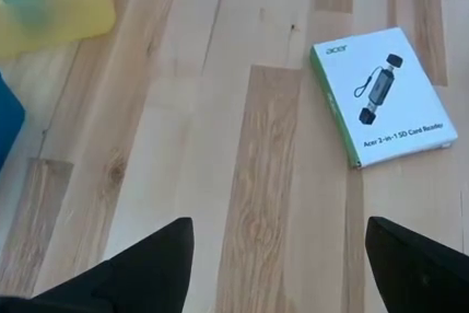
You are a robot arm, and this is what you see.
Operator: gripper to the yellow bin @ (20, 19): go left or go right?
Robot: left
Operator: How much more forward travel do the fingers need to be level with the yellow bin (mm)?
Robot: 229
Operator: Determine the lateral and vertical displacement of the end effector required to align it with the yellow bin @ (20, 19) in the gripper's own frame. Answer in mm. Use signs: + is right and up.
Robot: -208, 76
